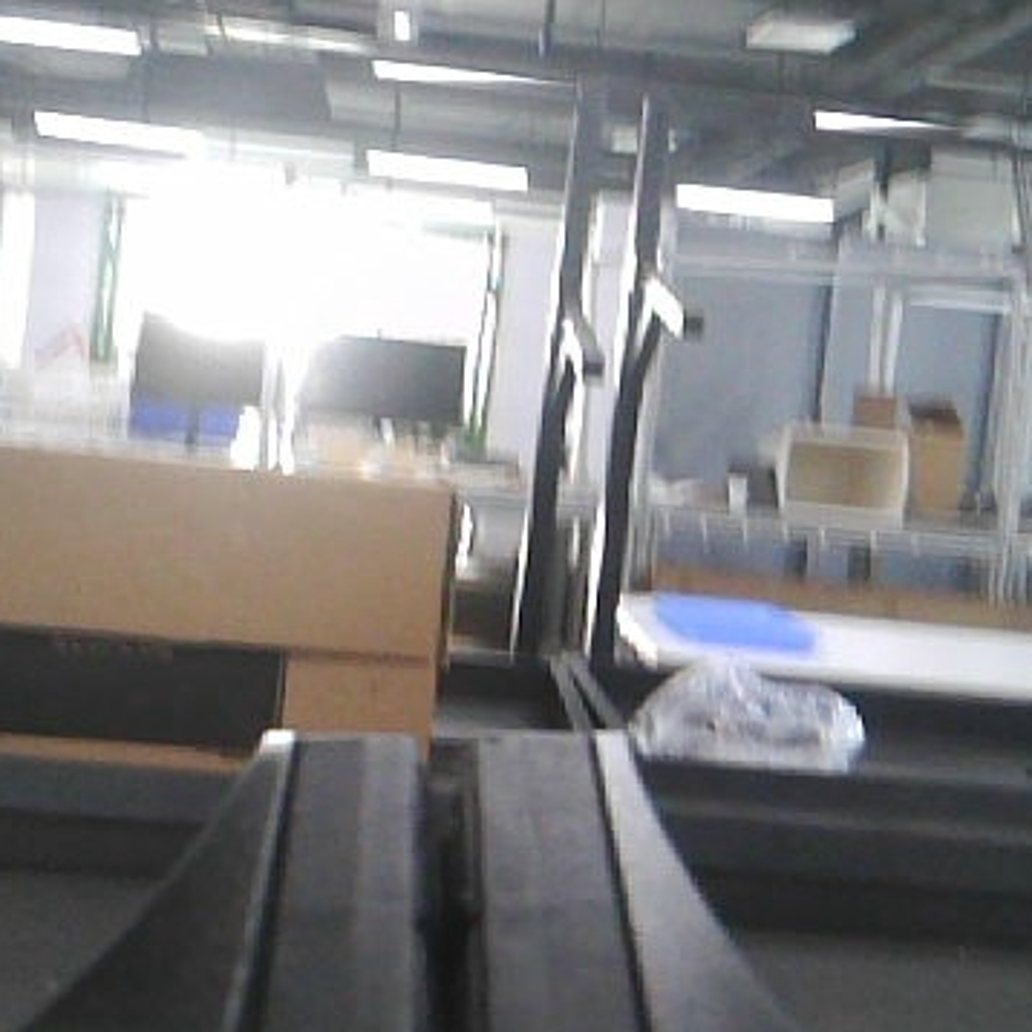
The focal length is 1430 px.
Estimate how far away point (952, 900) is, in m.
1.02
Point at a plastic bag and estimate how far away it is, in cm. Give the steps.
Location: (716, 713)
Endpoints: (645, 704), (861, 721)
Apparent size = √((861 − 645)² + (721 − 704)²) = 217 px
Real size ≈ 26.3 cm
Depth = focal length × real size ÷ apparent size = 1430 × 26.3 ÷ 217 = 173.3 cm
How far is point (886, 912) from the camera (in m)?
1.02
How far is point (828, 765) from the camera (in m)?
1.69
